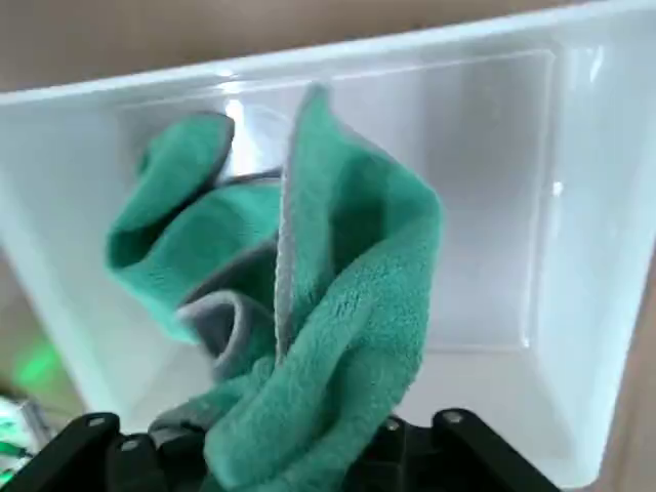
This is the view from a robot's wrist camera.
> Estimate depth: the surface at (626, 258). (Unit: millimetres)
186 mm
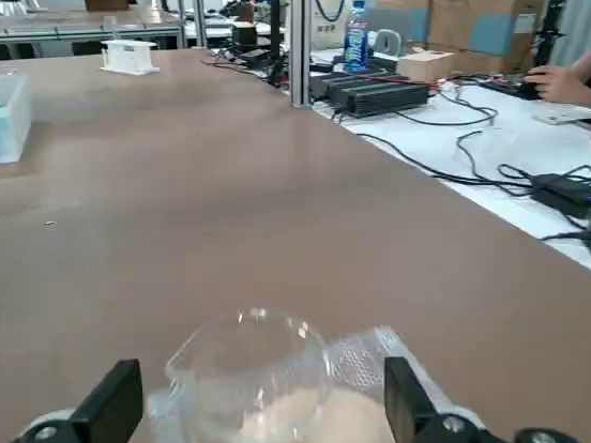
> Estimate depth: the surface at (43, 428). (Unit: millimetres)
96 mm
